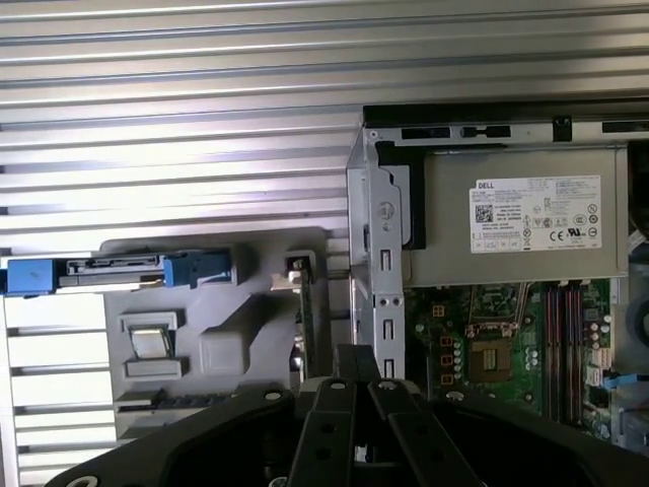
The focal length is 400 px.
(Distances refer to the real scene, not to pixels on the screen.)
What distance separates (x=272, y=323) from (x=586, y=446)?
31.7 cm

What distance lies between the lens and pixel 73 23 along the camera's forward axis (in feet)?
1.235

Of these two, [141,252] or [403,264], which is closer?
[403,264]

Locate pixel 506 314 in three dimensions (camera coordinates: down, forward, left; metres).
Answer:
(0.062, 0.377, -0.171)

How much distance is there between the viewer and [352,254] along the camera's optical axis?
379mm

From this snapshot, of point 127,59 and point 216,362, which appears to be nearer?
point 216,362

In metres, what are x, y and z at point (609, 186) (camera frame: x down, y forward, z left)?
(-0.036, 0.231, -0.166)

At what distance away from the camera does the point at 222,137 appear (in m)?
0.382

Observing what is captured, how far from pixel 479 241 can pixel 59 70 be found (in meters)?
0.409

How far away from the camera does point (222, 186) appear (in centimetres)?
38.4

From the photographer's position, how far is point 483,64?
14.88 inches

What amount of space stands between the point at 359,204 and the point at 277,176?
8.3 centimetres

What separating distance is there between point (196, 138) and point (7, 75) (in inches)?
7.47

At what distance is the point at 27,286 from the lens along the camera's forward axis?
0.230m

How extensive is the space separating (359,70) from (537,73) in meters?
0.170

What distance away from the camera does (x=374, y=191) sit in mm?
216

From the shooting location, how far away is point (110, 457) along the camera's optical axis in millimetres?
82

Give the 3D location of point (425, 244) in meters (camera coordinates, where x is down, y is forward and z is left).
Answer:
(-0.002, 0.220, -0.055)

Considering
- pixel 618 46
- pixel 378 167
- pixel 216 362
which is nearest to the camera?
pixel 378 167

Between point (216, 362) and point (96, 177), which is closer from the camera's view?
point (216, 362)

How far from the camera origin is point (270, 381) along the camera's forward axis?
1.268 feet

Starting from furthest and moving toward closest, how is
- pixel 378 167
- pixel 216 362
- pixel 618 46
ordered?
pixel 618 46
pixel 216 362
pixel 378 167

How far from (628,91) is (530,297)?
217 mm
